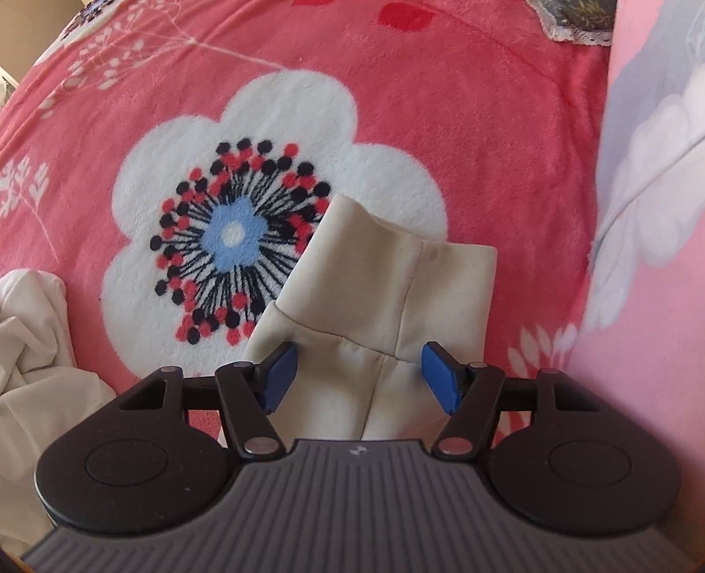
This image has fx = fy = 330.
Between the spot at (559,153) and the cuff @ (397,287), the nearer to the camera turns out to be the cuff @ (397,287).
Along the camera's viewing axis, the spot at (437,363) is 0.110 m out.
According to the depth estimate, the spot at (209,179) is 0.171 m from the camera.
